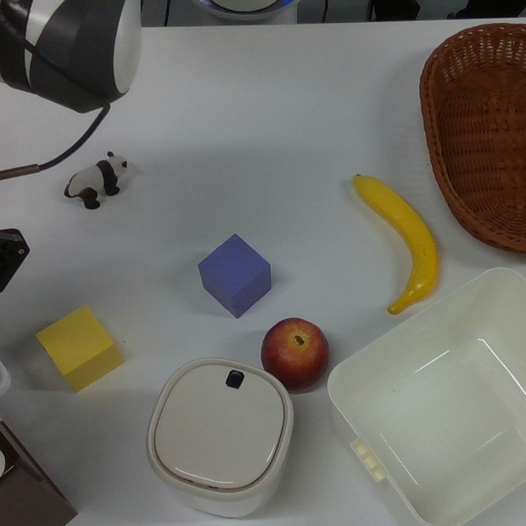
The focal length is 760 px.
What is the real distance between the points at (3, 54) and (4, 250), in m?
0.20
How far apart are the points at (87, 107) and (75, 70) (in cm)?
4.1
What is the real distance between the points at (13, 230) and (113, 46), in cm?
22.5
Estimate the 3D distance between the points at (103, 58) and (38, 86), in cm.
5.8
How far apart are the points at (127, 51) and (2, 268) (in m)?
0.25
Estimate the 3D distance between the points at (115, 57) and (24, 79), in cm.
7.4
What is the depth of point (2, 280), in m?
0.70
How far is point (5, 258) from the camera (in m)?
0.69
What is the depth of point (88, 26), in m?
0.54
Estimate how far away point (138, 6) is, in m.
0.59
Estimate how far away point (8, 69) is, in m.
0.57
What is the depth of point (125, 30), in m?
0.56
